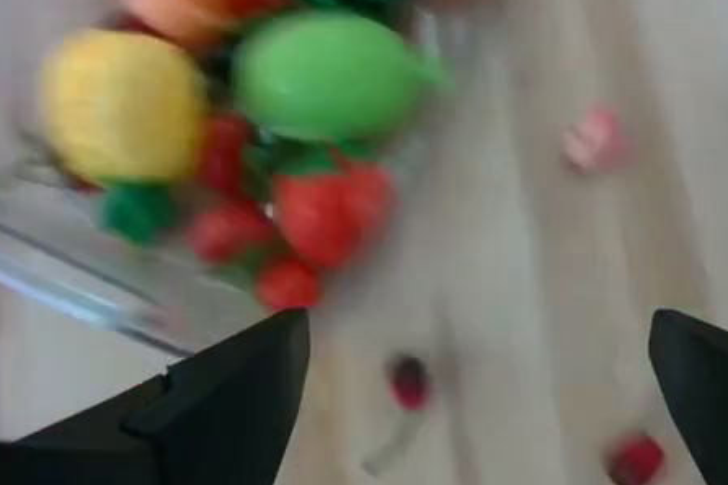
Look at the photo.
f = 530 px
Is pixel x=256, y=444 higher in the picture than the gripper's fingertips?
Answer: No
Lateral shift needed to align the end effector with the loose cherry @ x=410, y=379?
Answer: Left: 20 millimetres
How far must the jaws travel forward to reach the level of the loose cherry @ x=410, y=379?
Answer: 84 millimetres
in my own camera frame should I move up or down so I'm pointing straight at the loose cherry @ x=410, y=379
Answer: Down
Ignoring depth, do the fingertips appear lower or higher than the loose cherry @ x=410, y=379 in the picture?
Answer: Higher
